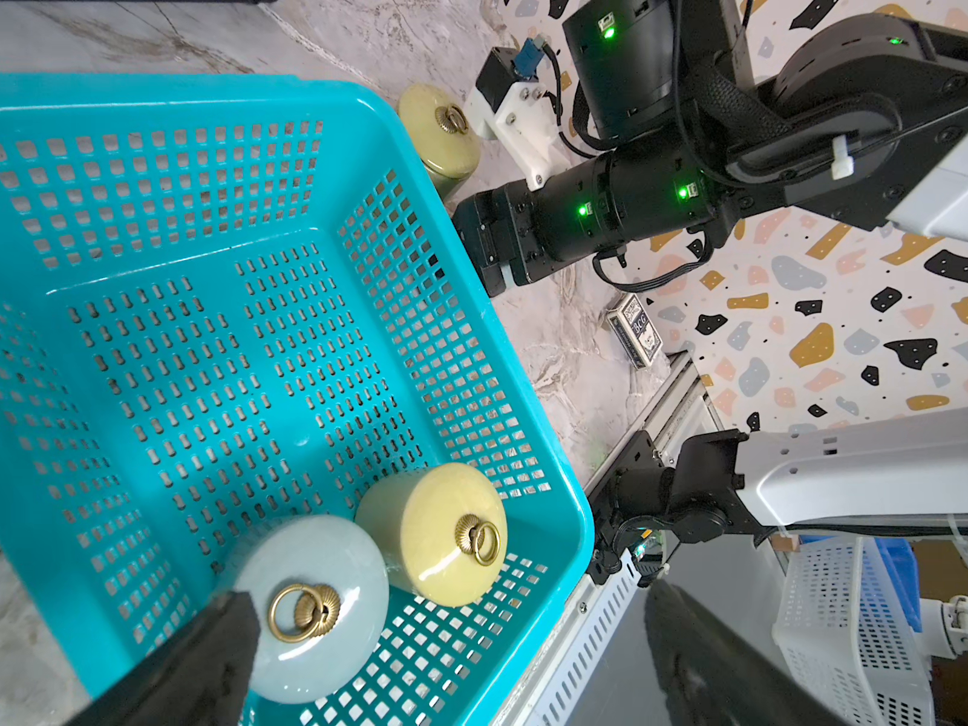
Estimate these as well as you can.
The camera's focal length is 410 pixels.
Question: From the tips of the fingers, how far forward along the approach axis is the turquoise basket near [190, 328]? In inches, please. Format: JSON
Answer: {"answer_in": 7.6}

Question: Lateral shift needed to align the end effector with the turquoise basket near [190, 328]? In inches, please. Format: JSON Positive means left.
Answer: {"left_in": 6.9}

